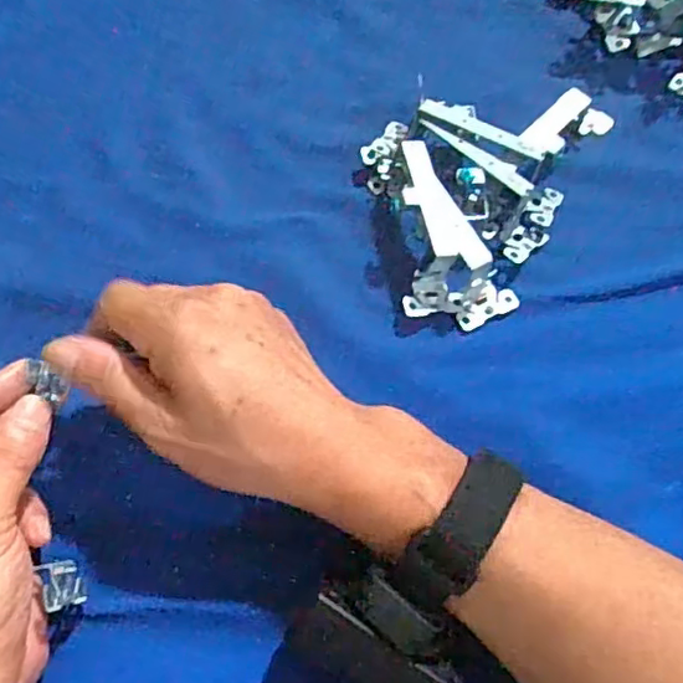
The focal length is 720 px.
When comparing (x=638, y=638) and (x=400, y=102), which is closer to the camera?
(x=638, y=638)

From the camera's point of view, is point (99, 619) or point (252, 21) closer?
point (99, 619)

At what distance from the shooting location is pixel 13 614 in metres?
0.28

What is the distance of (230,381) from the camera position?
0.922ft

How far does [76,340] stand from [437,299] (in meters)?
0.18

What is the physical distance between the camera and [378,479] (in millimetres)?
282

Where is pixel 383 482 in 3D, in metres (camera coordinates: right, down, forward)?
(0.016, 0.055, 0.281)

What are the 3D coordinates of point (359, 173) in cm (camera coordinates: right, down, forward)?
(1.0, -9.5, 40.6)

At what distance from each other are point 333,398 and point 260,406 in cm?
3.5

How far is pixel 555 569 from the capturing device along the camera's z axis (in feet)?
0.87

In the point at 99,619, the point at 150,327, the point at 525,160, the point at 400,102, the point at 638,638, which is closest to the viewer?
the point at 638,638

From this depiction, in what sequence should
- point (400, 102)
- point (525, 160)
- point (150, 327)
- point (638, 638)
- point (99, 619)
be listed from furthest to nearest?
point (400, 102), point (525, 160), point (99, 619), point (150, 327), point (638, 638)

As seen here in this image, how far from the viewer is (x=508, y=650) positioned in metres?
0.28

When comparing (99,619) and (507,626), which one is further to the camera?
(99,619)

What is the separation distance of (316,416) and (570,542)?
109 millimetres

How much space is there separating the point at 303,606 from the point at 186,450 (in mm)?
92

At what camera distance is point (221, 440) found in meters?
0.28

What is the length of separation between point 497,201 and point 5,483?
0.28 meters

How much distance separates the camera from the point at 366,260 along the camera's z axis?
0.39 m

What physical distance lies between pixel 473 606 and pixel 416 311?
0.15 m

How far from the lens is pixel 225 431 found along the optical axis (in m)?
0.28

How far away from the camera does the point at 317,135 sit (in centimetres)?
42.1

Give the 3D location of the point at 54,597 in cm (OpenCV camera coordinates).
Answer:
(-11.9, 10.6, 29.8)
